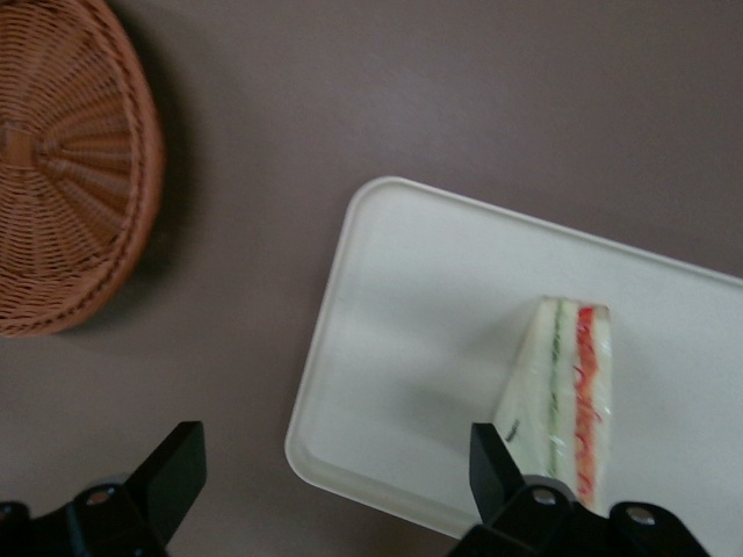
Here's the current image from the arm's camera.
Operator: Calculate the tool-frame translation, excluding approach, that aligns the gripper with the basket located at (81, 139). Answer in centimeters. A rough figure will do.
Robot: The gripper should go 22 cm to the left and 13 cm up.
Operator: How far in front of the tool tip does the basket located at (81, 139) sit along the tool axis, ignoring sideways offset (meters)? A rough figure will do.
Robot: Around 0.22 m forward.
